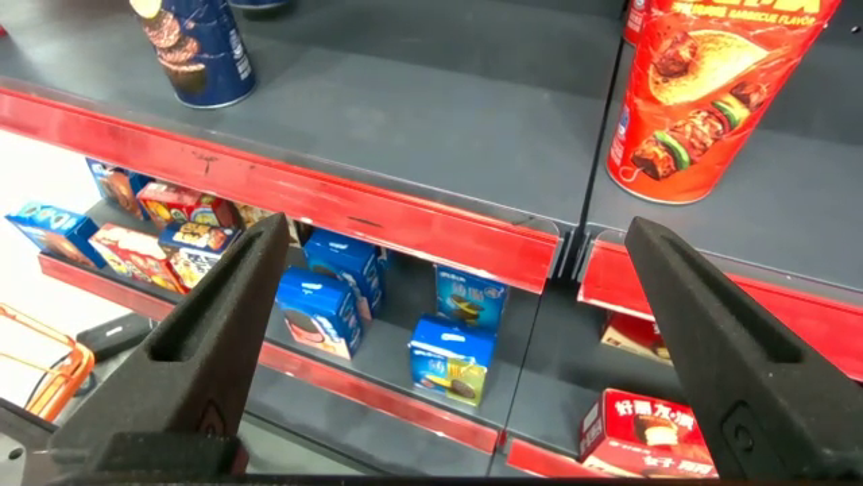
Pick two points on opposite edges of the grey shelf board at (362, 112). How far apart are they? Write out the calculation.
Actual span ≈ 40.4 cm
Edges: (96, 112), (602, 112)
Span in the image = 602 − 96 = 506 px
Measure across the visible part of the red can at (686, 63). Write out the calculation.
Actual span ≈ 7.4 cm
Edges: (642, 33), (762, 115)
Span in the image = √((762 − 642)² + (115 − 33)²) = 145 px
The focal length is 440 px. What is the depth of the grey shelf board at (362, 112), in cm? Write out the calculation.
Depth = focal length × actual span ÷ span in the image = 440 × 40.4 ÷ 506 = 35.1 cm
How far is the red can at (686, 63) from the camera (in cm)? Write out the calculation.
Depth = focal length × actual span ÷ span in the image = 440 × 7.4 ÷ 145 = 22.5 cm
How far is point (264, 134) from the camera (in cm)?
34.0
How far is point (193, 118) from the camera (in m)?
0.350
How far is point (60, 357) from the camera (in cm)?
116.2
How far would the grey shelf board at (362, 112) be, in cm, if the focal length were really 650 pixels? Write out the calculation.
Depth = focal length × actual span ÷ span in the image = 650 × 40.4 ÷ 506 = 51.9 cm
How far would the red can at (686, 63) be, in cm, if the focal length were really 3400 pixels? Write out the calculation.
Depth = focal length × actual span ÷ span in the image = 3400 × 7.4 ÷ 145 = 173.5 cm
